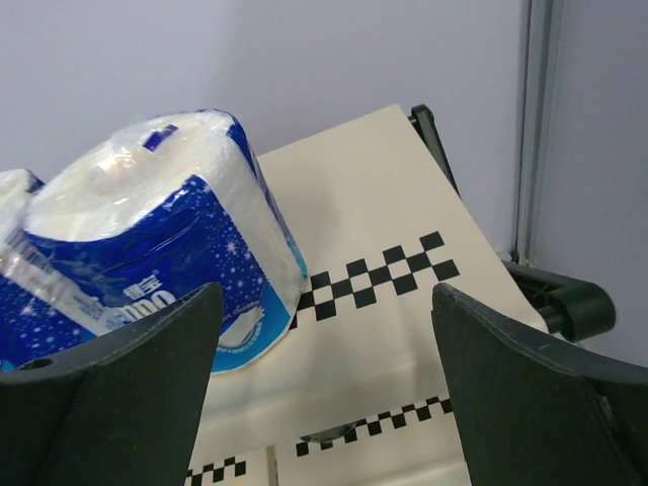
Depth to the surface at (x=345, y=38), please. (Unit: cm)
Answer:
44.5 centimeters
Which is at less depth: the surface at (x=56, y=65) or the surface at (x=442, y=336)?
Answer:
the surface at (x=442, y=336)
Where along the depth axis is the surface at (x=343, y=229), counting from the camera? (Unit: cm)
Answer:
27.0 centimeters
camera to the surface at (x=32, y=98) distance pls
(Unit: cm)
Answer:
43.7 centimeters
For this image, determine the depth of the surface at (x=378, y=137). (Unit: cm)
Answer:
32.5 centimeters
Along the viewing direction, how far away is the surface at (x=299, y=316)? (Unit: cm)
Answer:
23.3 centimeters
